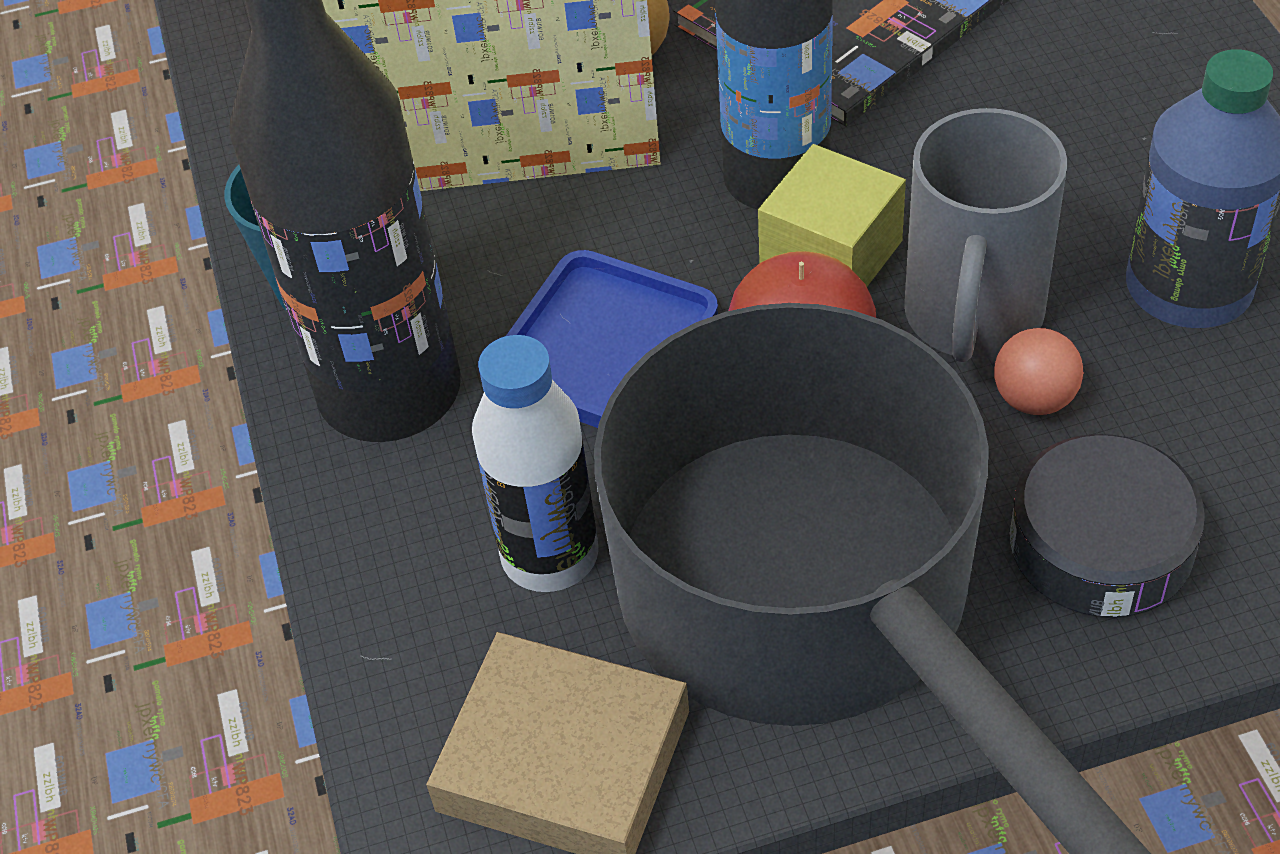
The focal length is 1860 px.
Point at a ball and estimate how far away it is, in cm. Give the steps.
Pixel: (1038, 371)
Opposite edges: (994, 371), (1082, 371)
Span in the image = 1082 - 994 = 88 px
True span ≈ 4.2 cm
Distance from the camera = focal length · true span / span in the image = 1860 · 4.2 / 88 = 88.8 cm
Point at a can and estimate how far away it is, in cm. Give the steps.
Pixel: (1106, 525)
Opposite edges: (1013, 507), (1198, 544)
Span in the image = √((1198 - 1013)² + (544 - 507)²) = 189 px
True span ≈ 8.3 cm
Distance from the camera = focal length · true span / span in the image = 1860 · 8.3 / 189 = 81.7 cm
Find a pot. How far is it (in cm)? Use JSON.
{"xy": [811, 514], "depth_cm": 89.2}
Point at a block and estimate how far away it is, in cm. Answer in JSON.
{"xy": [835, 212], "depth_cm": 95.7}
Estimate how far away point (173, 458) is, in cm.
216.5
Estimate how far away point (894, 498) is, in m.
0.895
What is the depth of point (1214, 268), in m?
0.919
